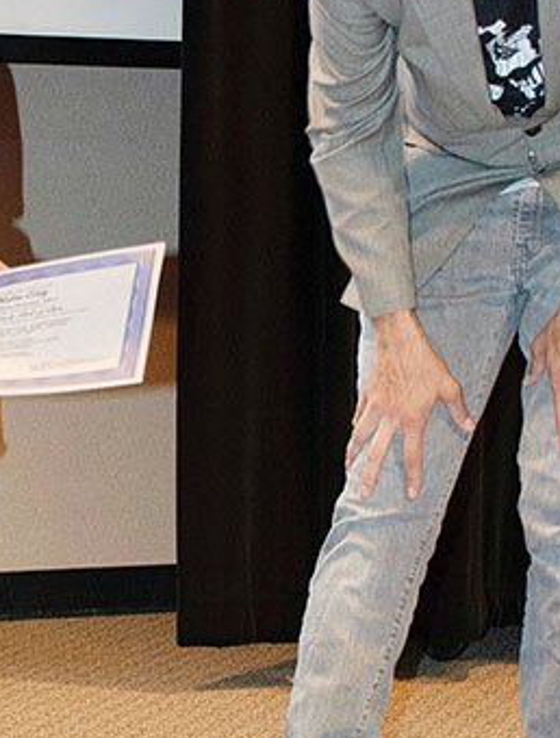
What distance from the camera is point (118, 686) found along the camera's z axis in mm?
3289

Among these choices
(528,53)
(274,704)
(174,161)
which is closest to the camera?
(528,53)

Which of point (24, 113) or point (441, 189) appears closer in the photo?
point (441, 189)

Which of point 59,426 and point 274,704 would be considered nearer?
point 274,704

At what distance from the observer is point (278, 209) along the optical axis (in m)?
3.51

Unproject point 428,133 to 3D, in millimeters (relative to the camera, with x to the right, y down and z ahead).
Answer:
(167, -265, 2226)

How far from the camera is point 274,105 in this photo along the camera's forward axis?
137 inches

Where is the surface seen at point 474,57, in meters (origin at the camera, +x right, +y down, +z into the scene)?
(0.20, -0.33, 2.08)

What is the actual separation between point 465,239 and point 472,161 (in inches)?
3.4

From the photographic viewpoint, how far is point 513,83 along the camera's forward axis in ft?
6.94

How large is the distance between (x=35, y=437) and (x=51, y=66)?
2.35 feet

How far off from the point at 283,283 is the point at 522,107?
56.7 inches

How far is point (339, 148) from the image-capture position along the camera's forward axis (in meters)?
2.18

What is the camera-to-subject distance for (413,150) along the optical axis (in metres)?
2.26

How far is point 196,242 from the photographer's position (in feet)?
11.4

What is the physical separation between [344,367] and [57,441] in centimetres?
64

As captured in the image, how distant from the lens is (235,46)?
136 inches

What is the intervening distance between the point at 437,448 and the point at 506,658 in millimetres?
1484

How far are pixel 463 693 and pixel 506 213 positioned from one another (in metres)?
1.31

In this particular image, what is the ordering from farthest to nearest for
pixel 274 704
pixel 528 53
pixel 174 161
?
1. pixel 174 161
2. pixel 274 704
3. pixel 528 53

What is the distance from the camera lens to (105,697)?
3.21 metres

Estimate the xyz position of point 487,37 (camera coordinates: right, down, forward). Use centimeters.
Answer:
(22, -35, 210)

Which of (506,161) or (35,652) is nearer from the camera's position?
(506,161)
